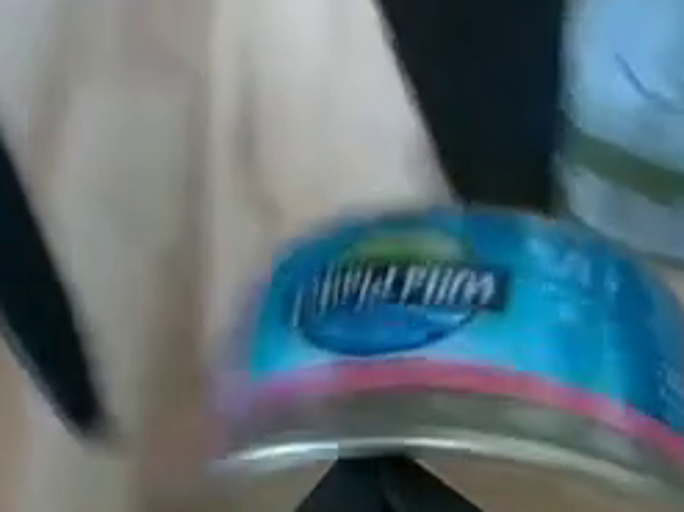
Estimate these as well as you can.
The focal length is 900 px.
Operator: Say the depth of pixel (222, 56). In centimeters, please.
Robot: 28.0
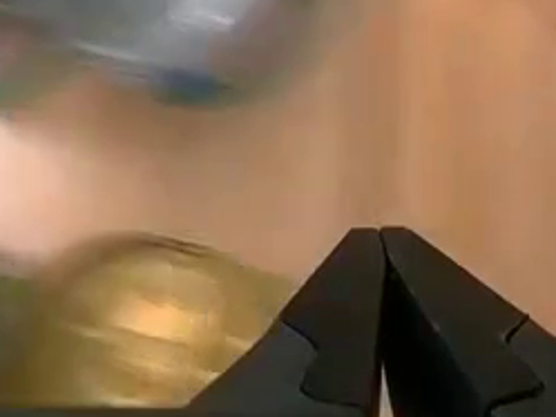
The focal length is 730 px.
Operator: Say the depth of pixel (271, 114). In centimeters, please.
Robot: 37.9
